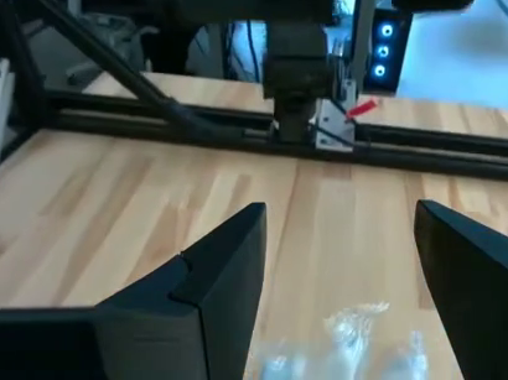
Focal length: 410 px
Fingertips to the brush tops at (348, 324): how far?
294 mm
